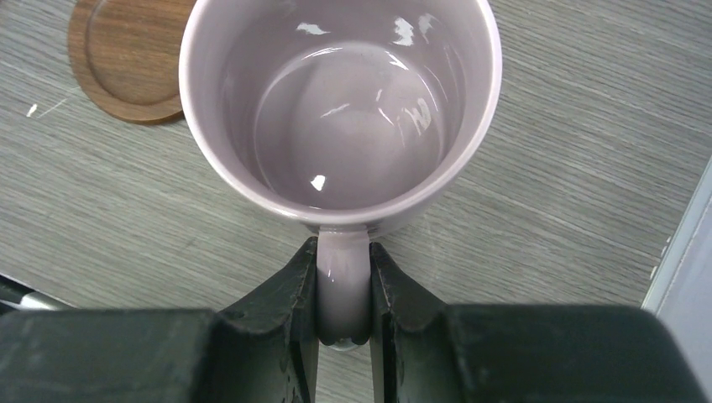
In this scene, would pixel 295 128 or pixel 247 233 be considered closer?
pixel 295 128

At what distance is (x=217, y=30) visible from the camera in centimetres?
11.0

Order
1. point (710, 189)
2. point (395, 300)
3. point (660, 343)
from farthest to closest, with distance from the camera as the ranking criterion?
point (710, 189) > point (395, 300) > point (660, 343)

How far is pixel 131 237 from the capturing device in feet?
0.676

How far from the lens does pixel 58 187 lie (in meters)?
0.207

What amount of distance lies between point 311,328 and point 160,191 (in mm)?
143

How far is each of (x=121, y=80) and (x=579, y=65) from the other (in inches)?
9.77

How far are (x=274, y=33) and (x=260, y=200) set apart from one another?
0.230 ft

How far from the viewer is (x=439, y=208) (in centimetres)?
19.6

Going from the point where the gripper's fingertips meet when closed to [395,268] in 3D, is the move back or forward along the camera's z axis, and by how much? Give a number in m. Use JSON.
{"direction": "back", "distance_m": 0.037}

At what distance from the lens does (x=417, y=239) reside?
19.7 centimetres

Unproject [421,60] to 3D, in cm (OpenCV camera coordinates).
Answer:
(2.8, -5.8, 14.4)

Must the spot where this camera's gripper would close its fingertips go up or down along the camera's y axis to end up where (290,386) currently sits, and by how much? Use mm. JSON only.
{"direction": "down", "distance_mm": 22}

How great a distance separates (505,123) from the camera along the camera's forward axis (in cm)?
19.3

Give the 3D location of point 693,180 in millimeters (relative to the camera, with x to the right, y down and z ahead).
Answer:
(180, -13, 189)

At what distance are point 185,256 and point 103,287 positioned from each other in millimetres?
53

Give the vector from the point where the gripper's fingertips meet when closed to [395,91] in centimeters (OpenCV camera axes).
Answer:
(2.2, -6.6, 0.3)

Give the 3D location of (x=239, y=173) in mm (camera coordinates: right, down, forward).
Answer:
(-33, -10, 107)

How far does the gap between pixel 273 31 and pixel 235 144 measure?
4.4cm

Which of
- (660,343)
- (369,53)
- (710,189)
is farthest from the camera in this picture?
(710,189)

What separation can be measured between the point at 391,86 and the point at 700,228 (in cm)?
18.2

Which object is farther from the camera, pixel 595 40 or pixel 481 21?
pixel 595 40

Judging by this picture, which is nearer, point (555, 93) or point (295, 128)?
point (295, 128)

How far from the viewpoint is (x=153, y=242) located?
0.205 metres

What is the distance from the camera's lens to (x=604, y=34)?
7.45 inches

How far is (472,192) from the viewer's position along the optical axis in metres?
0.195

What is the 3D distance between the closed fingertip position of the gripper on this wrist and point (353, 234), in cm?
3.8
